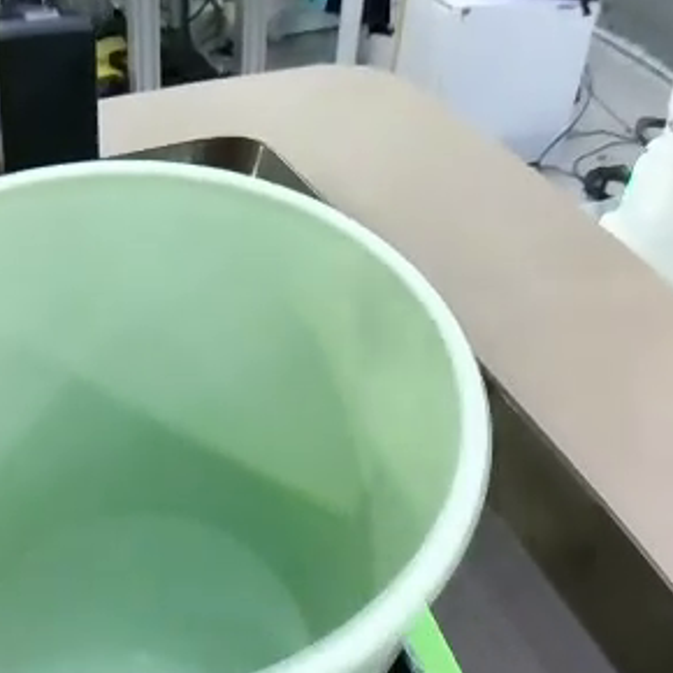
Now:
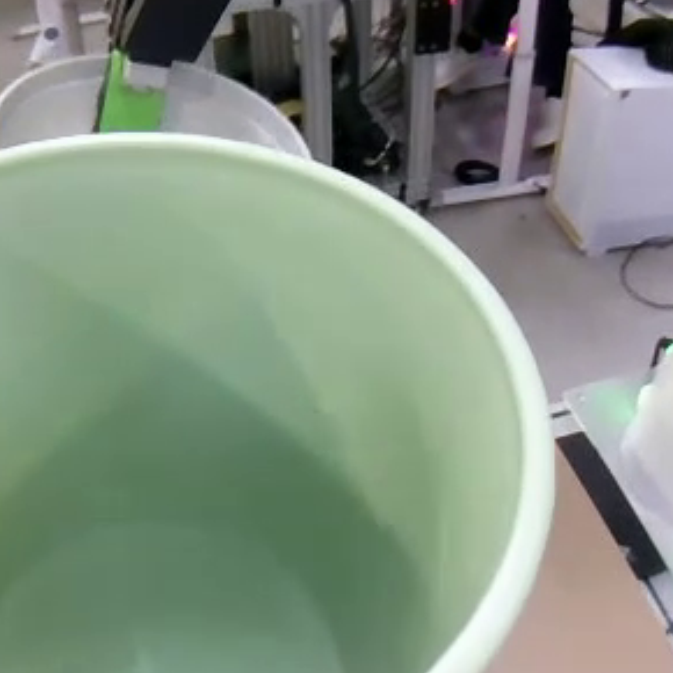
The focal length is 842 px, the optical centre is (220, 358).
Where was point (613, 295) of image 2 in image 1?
hidden
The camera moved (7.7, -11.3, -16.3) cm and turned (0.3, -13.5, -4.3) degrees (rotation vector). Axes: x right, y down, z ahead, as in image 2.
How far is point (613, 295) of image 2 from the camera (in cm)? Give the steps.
In image 1: hidden, so can't triangulate
Depth ~ 198.4 cm
